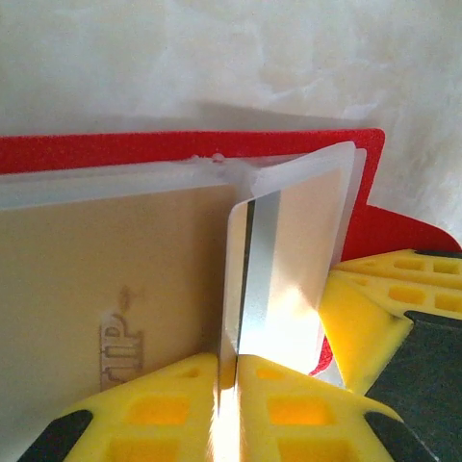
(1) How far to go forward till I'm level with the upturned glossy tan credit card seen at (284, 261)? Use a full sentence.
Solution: Ignoring sideways offset, the upturned glossy tan credit card seen at (284, 261) is ahead of the fingertips along the gripper's axis by 2.2 centimetres.
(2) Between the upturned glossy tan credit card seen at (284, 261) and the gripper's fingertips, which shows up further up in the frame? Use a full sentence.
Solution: The upturned glossy tan credit card seen at (284, 261) is further up in the frame.
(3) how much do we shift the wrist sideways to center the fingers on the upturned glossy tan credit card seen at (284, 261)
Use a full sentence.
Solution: The left/right gap between the gripper fingers and the upturned glossy tan credit card seen at (284, 261) measures 1.6 centimetres right.
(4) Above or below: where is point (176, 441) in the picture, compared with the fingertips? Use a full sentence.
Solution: Point (176, 441) appears below the fingertips in the picture.
